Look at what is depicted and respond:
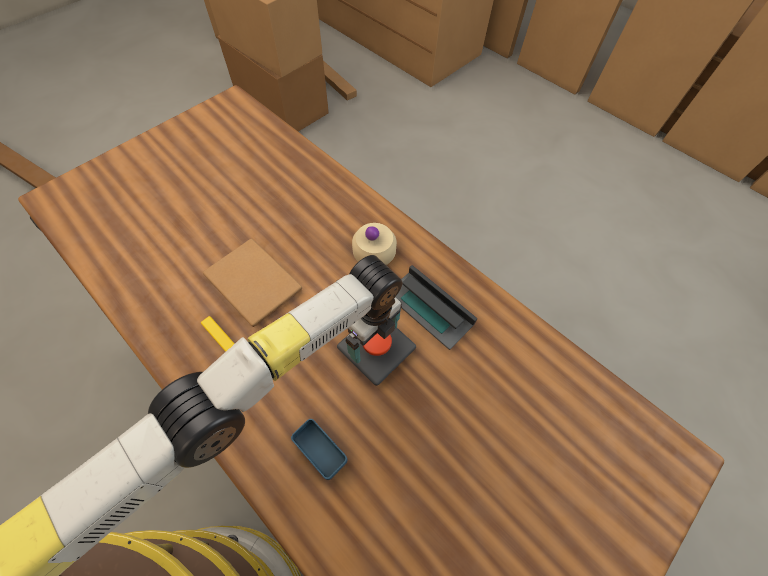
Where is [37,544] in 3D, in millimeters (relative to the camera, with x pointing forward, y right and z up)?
(498, -415, -307)

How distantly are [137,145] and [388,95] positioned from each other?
1.820 m

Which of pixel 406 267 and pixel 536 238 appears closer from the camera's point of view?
pixel 406 267

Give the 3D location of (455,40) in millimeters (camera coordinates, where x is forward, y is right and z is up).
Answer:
(2654, 456, 1580)

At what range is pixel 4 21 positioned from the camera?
300.0 cm

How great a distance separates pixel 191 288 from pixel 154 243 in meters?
0.194

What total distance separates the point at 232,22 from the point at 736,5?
246.7cm

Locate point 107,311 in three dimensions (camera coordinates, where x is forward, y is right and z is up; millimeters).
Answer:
(1041, -693, -59)

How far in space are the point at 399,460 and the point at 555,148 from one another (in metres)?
2.278

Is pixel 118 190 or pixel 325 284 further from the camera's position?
pixel 118 190

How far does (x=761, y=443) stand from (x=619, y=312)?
722 mm

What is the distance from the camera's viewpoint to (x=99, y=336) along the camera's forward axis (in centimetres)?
185.7

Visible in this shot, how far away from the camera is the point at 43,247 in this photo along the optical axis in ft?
6.843

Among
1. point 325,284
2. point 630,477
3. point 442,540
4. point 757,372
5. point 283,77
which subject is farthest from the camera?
point 283,77

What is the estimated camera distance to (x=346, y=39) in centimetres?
304.9

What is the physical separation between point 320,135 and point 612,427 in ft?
7.287

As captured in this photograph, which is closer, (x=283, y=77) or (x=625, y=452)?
(x=625, y=452)

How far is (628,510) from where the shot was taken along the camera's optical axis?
846 mm

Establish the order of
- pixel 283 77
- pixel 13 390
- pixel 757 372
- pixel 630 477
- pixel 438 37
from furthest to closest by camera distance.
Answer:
pixel 438 37
pixel 283 77
pixel 757 372
pixel 13 390
pixel 630 477

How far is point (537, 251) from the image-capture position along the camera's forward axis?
2.142m

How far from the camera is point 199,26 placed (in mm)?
3090

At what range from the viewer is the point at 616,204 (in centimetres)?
231.4

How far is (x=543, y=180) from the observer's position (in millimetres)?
2392
